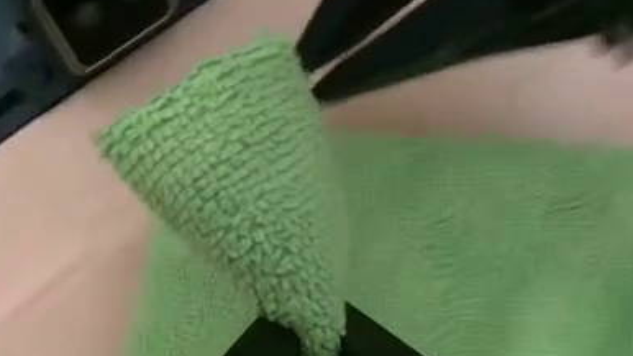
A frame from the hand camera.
The point at <36, 291> sits 16.5 cm from the camera.
Looking through the camera, the point at <338, 140> is about 18.9 cm away.
In camera coordinates, the point at <68, 145> has a depth of 18.1 cm.
The distance separating the point at <258, 27> and the point at <338, 140> is roughly 5.3 cm.
The point at <235, 179> is at a depth of 8.9 cm.
Taking depth into account, the point at <68, 145> and the point at <402, 136> are 11.7 cm apart.
The point at <258, 27> is at a depth of 20.2 cm.
